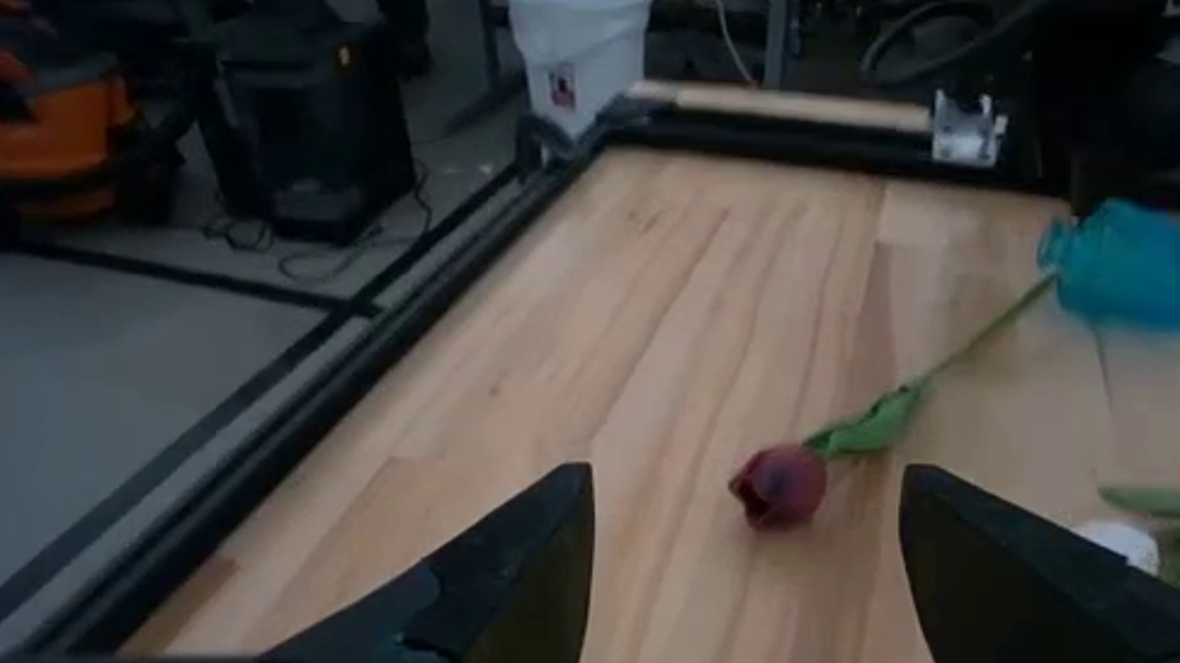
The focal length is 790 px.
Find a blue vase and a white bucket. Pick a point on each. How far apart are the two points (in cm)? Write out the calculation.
Blue vase: at (1144, 265), depth ~ 45.4 cm
White bucket: at (576, 1), depth ~ 223.6 cm
Offset in the image plane ~ 114.8 cm
Depth offset = 223.6 - 45.4 = 178.2 cm
Distance = sqrt(offset in the image plane**2 + depth offset**2) = sqrt(114.8**2 + 178.2**2) = 212.0 cm
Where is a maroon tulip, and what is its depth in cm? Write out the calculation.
Location: (783, 479)
Edge pixels: (729, 486), (824, 486)
Apparent size = 824 - 729 = 95 px
True size ~ 4.1 cm
Depth = focal length * true size / apparent size = 790 * 4.1 / 95 = 34.1 cm
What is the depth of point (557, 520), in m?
0.09
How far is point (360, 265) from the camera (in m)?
2.15
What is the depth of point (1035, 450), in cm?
39.2
